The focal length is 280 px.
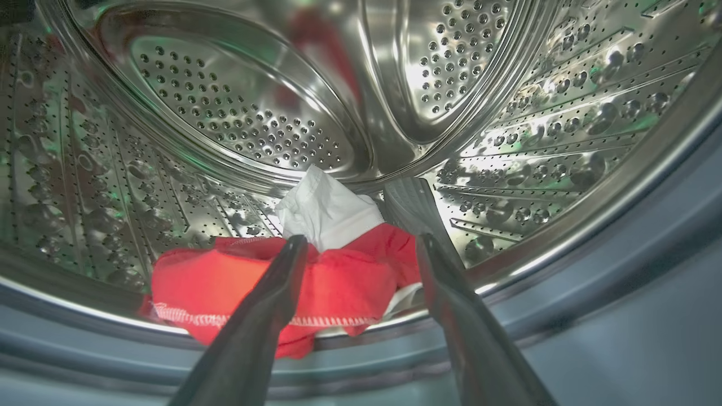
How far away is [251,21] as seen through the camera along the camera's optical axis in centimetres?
27.0

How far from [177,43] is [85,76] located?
10.3 cm

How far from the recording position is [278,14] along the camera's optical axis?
26.7 cm

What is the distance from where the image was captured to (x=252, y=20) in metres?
0.270

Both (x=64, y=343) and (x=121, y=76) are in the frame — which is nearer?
(x=64, y=343)

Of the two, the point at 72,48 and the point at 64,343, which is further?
the point at 72,48

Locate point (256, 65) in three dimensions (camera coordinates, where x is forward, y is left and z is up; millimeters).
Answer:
(305, 119, 173)

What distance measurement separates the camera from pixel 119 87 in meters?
0.294

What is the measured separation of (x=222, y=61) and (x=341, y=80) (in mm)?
133

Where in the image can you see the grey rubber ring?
(621,271)

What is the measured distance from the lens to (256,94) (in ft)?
1.055

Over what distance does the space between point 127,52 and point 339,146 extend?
25.3cm

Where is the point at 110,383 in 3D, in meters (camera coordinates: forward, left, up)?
(0.119, 0.115, -0.076)

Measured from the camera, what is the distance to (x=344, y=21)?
27.2cm

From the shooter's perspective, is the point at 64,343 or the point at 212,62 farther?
the point at 212,62

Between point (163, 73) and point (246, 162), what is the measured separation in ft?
0.431

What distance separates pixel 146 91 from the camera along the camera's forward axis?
30.5 cm

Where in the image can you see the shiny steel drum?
(254, 113)

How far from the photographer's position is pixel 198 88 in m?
0.311

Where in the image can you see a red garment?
(338, 282)
